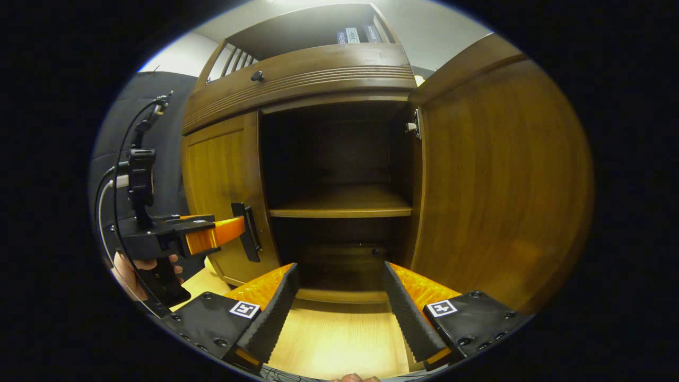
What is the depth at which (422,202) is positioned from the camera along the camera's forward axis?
23.5cm

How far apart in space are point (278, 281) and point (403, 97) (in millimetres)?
327

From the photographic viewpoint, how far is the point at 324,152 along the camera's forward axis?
58.8cm

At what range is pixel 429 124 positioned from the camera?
0.614ft

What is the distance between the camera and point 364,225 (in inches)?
25.86

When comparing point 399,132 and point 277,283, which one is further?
point 399,132

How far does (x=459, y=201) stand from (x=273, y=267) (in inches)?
15.08

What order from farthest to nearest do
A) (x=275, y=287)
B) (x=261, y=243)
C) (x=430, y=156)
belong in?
1. (x=261, y=243)
2. (x=430, y=156)
3. (x=275, y=287)

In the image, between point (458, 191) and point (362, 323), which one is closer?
point (458, 191)

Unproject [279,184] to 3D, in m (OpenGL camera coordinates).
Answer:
(-0.140, 0.027, -0.374)

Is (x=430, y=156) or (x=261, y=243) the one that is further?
(x=261, y=243)

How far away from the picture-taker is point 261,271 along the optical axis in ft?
1.14

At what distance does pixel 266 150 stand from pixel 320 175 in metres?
0.32

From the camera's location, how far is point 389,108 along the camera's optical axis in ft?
0.99

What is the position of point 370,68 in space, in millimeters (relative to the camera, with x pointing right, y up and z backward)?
(51, 248, -211)

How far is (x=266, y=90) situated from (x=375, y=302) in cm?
59.8

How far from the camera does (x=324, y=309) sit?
0.42 metres

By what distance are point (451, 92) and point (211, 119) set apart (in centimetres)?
42.4

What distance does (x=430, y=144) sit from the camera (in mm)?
195

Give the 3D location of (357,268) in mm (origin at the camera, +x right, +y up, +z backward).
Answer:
(57, -273, -512)

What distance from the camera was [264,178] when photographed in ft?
0.97

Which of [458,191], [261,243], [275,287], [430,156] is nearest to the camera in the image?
[275,287]

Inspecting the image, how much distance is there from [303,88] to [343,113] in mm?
156
